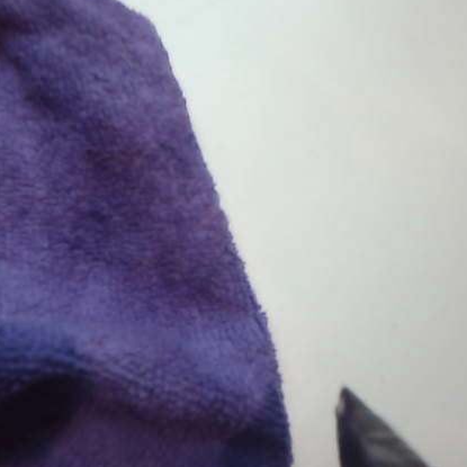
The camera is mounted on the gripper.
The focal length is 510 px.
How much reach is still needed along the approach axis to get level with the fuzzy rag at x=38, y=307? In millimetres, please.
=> 33 mm
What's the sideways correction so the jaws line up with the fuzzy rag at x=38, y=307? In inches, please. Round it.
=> left 1 in
